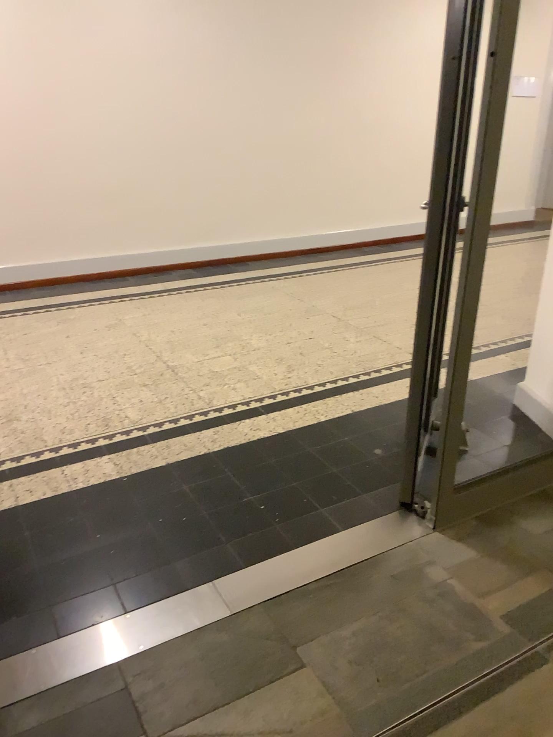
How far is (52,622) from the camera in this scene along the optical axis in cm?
182

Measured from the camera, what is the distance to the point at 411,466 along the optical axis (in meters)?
2.31

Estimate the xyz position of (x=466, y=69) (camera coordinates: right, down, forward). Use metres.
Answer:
(0.67, -1.01, 2.13)

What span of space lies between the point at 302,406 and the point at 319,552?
115 centimetres

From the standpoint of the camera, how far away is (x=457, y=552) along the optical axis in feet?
6.97

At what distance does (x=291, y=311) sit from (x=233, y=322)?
0.48 meters

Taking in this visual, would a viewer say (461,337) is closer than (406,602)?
No

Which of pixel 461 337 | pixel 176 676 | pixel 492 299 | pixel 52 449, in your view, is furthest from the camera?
pixel 492 299

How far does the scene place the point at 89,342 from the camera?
3996 millimetres

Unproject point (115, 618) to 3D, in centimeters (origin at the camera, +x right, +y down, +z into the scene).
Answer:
(-48, 78, 184)

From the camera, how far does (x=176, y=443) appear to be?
282 centimetres

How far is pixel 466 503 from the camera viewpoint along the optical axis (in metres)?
2.37

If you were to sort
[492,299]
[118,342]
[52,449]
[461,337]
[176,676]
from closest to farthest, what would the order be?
[176,676]
[461,337]
[52,449]
[118,342]
[492,299]

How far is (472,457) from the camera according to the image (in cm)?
262

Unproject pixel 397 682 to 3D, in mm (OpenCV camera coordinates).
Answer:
(328, 864, 1641)

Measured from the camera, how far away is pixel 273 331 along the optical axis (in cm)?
419

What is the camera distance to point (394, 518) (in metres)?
2.30

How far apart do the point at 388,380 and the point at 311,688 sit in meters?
2.10

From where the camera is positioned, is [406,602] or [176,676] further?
[406,602]

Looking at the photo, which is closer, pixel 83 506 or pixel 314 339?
pixel 83 506

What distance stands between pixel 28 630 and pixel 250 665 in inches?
26.2

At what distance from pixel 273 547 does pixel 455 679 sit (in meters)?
0.72

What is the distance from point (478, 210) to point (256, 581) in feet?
5.07
